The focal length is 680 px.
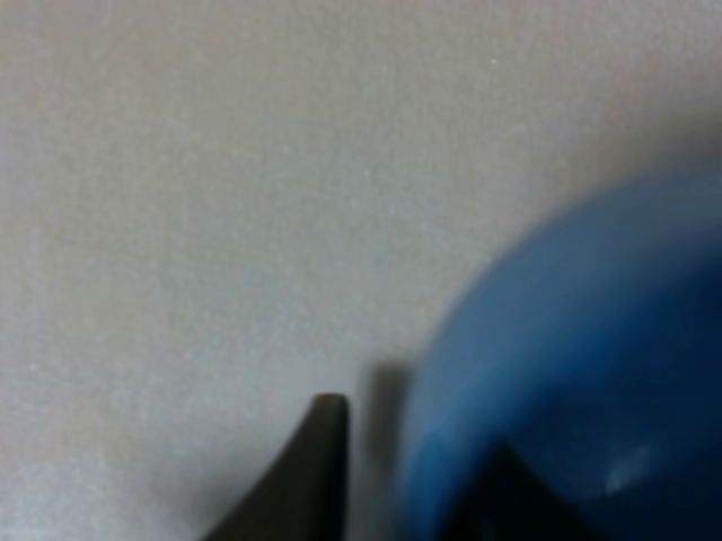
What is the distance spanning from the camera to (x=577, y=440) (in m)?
0.14

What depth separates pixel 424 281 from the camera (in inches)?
5.57

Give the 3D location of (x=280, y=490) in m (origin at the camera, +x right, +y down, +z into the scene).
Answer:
(-0.012, 0.029, 0.093)

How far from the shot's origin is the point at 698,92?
14.0 centimetres

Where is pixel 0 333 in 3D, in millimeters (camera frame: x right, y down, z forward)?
(-76, 12, 143)

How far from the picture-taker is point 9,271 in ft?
0.47

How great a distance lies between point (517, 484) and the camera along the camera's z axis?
0.10m

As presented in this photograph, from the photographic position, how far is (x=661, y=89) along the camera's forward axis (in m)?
0.14

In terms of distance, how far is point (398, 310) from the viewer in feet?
0.47

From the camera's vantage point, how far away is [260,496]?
3.66 inches

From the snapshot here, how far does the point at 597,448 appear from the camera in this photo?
0.14 meters
